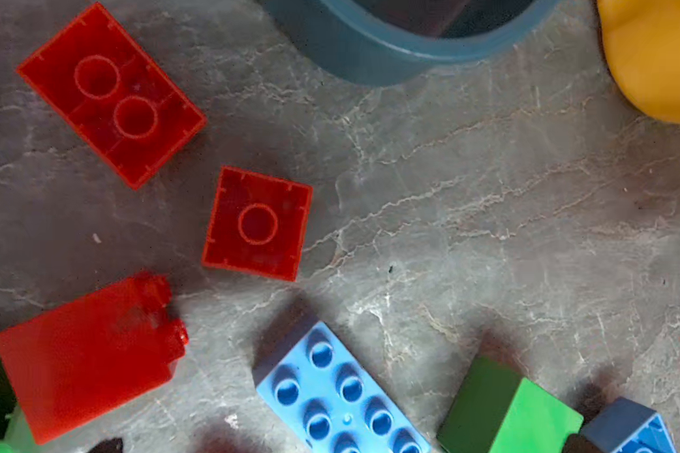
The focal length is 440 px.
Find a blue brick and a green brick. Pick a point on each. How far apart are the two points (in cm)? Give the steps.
Blue brick: at (326, 397), depth: about 15.6 cm
Green brick: at (509, 427), depth: about 16.1 cm
Gap in the image plane: about 6.8 cm
Depth gap = 16.1 - 15.6 = 0.5 cm
Total distance = sqrt(gap in the image plane^2 + depth gap^2) = sqrt(6.8^2 + 0.5^2) = 6.8 cm
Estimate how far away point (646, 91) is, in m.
0.200
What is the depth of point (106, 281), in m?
0.157
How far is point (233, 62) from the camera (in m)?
0.172
